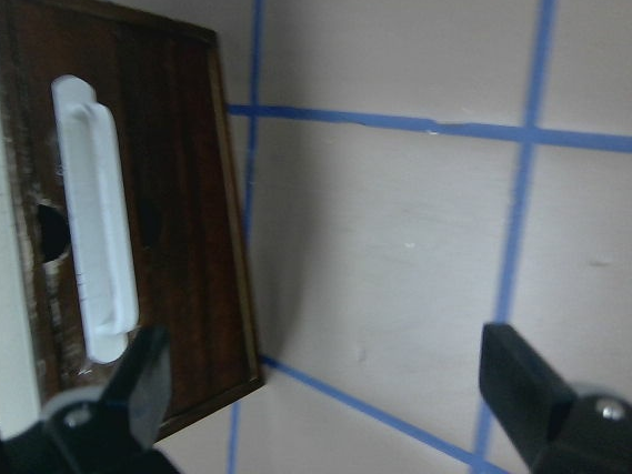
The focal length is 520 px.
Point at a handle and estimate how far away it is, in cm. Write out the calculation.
Position in the image: (84, 121)
Endpoints: (80, 79), (115, 359)
Span in the image = √((115 - 80)² + (359 - 79)²) = 282 px
Physical span ≈ 20.3 cm
Depth = focal length · physical span / span in the image = 520 · 20.3 / 282 = 37.4 cm
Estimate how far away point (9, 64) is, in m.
0.340
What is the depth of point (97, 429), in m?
0.095
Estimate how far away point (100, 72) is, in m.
0.391
